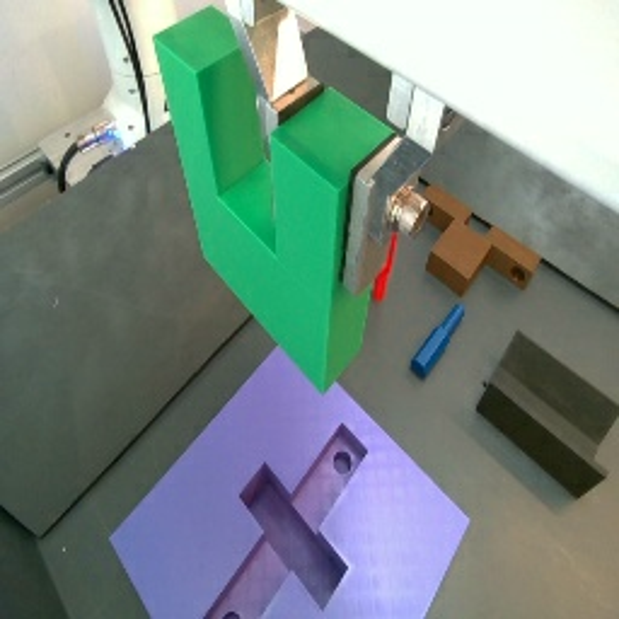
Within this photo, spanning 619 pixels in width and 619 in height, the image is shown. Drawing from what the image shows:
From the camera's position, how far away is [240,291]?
8.69 inches

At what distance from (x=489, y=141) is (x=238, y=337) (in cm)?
44.1

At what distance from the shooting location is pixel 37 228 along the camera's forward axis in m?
0.366

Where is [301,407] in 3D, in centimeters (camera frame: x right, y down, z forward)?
(-0.1, 7.4, 39.3)

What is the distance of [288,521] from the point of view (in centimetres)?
37.4

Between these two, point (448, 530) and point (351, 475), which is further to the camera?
point (351, 475)

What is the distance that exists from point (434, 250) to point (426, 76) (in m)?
0.484

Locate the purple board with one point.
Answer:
[267,521]

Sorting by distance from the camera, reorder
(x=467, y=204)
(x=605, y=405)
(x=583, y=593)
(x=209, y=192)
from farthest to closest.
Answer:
(x=467, y=204)
(x=605, y=405)
(x=583, y=593)
(x=209, y=192)

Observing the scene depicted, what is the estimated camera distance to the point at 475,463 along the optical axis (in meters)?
0.418

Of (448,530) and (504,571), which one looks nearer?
(448,530)

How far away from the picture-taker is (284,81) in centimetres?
13.5

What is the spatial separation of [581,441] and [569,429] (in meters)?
0.014

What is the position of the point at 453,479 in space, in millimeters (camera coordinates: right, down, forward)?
(164, 137, 410)

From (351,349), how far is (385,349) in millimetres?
302

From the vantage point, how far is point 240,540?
33.1 centimetres

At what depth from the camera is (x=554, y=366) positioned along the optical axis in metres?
0.438

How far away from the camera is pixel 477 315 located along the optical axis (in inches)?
20.25
